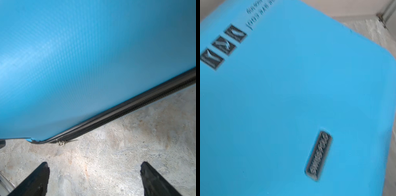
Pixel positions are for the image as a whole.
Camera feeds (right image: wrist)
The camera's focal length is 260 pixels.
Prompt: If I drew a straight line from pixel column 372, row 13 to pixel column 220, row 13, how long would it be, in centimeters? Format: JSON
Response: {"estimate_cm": 68.7}

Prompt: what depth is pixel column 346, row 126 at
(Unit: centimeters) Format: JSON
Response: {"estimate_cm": 33.0}

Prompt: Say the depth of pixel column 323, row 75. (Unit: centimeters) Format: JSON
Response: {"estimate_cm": 35.9}

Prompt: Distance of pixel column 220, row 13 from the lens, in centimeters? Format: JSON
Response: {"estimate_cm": 35.4}

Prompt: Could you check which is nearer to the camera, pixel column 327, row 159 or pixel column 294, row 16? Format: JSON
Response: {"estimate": "pixel column 327, row 159"}

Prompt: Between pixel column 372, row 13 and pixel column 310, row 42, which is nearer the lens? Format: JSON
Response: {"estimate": "pixel column 310, row 42"}

